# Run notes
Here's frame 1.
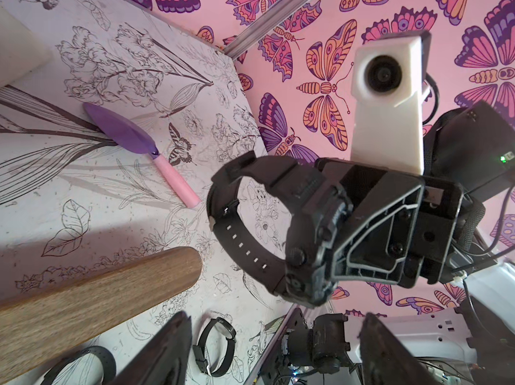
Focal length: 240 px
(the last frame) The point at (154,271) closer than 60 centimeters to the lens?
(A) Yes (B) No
A
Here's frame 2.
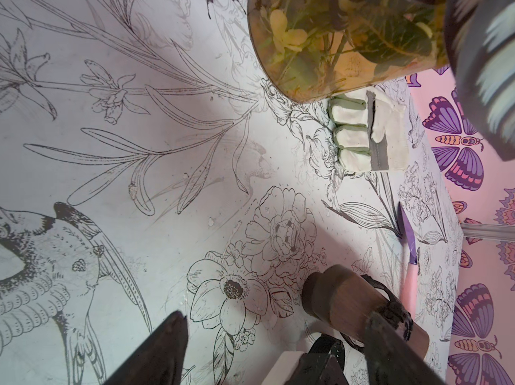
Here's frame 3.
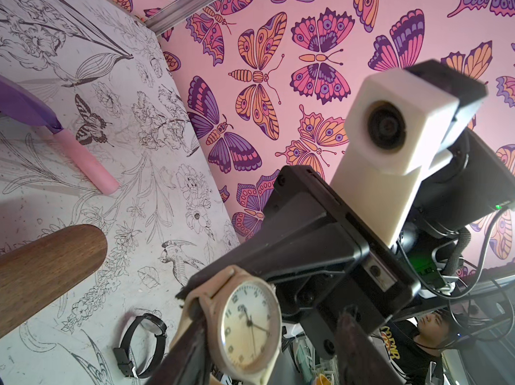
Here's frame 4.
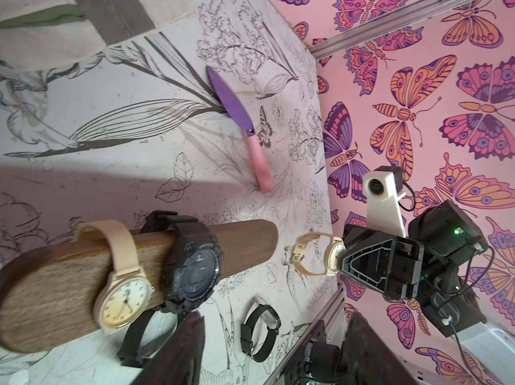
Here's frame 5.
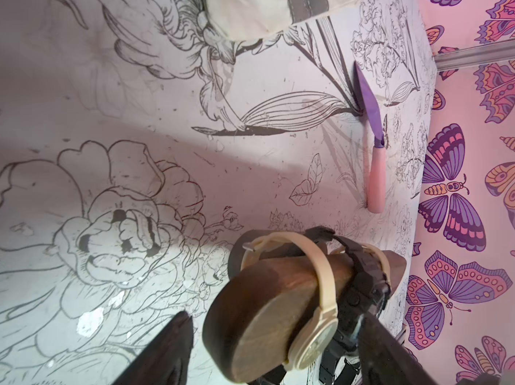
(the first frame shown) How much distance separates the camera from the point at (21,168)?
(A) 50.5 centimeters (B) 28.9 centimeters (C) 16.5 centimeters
B
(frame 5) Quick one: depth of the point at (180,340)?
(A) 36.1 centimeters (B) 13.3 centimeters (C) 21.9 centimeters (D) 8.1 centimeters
D
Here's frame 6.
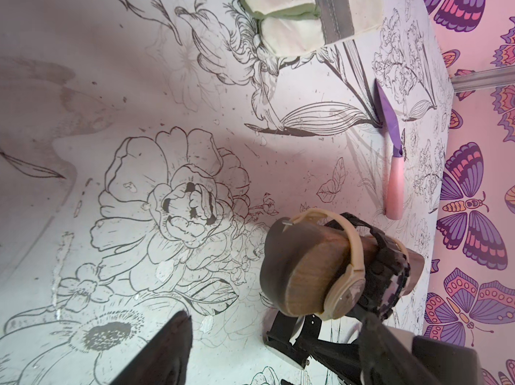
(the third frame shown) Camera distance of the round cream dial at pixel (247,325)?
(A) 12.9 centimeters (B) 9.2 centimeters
B
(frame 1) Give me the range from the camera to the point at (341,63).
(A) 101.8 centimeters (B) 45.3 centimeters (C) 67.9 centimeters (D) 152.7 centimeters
C
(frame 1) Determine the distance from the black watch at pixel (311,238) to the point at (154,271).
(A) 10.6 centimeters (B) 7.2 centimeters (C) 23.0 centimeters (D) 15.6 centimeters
C
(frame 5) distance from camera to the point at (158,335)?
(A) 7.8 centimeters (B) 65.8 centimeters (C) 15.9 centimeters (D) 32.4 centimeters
A
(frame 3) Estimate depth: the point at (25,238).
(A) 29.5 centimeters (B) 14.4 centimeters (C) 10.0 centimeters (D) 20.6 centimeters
A
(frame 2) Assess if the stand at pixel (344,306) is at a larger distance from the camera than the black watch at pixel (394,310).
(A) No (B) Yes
A
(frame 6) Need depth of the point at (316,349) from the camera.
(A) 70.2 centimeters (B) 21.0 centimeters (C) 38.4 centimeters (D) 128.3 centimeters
B
